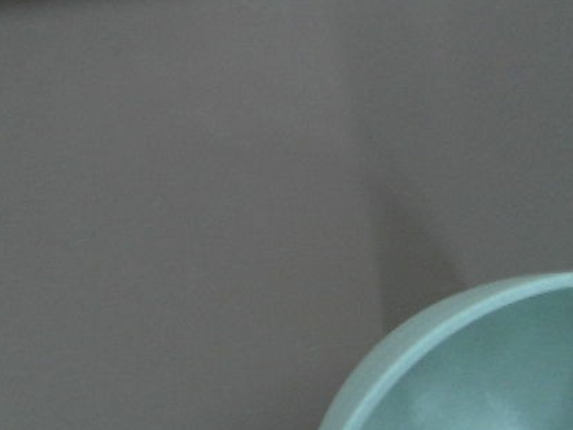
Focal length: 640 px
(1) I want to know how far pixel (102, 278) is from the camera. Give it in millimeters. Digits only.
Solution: 216
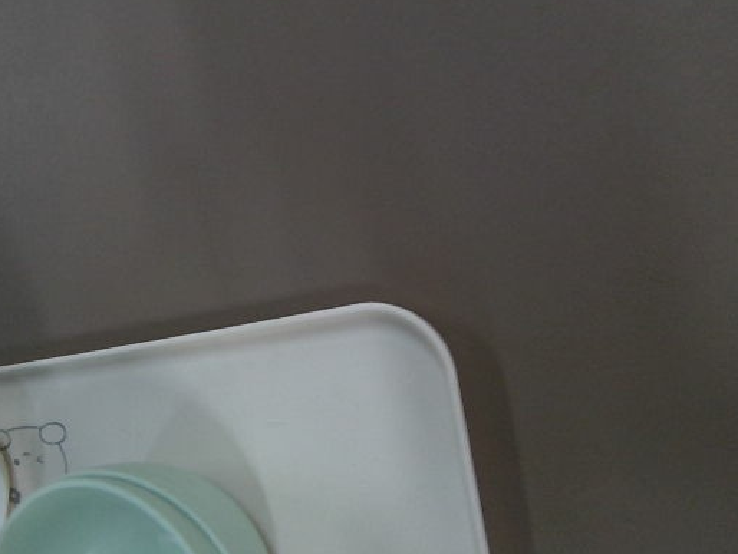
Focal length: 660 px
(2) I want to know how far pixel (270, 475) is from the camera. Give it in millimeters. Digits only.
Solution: 299
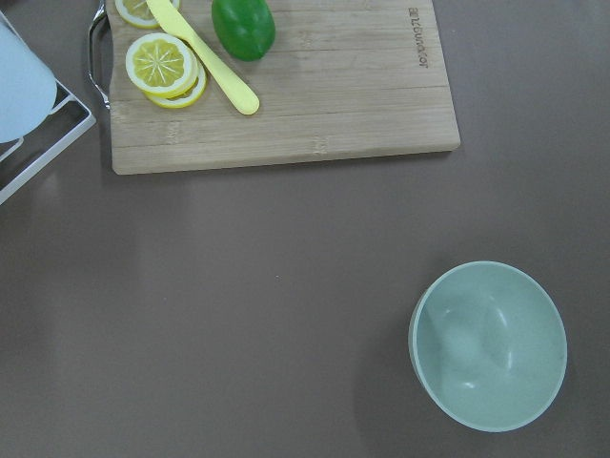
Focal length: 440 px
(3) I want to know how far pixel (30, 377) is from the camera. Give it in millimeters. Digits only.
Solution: 357
